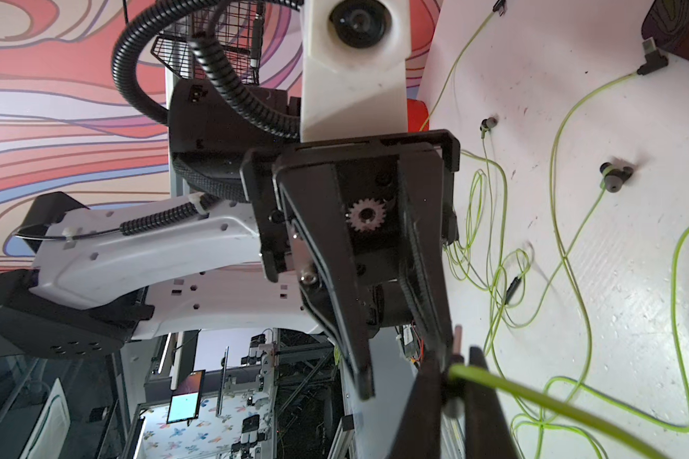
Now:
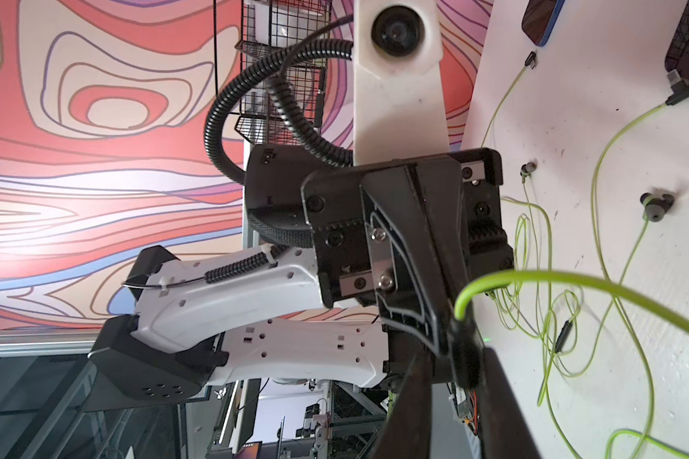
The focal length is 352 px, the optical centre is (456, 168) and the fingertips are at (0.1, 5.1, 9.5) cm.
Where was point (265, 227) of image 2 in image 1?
[194, 175]
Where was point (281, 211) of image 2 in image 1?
[213, 157]
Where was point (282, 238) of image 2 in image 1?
[214, 190]
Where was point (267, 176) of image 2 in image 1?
[196, 117]
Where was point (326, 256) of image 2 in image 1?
[269, 233]
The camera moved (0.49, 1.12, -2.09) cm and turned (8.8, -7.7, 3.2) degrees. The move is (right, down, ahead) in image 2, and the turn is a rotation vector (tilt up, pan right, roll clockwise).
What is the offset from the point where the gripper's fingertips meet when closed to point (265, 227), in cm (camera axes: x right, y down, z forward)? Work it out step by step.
In image 1: (194, 175)
Lens distortion: small, but non-square pixels can throw off triangulation
Depth ≈ 23.8 cm
Right of the camera ≈ -13.0 cm
Down from the camera ≈ 3.7 cm
From the fingertips = (right, down, depth) − fingertips = (-13.0, 3.7, 23.8) − (0.1, 5.1, 9.5) = (-13.1, -1.4, 14.3) cm
Between the fingers? no
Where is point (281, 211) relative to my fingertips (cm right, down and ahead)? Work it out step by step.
In image 1: (213, 157)
Lens distortion: small, but non-square pixels can throw off triangulation
Depth ≈ 23.4 cm
Right of the camera ≈ -11.7 cm
Down from the camera ≈ 2.7 cm
From the fingertips = (right, down, depth) − fingertips = (-11.7, 2.7, 23.4) − (0.1, 5.1, 9.5) = (-11.8, -2.4, 13.9) cm
Between the fingers? no
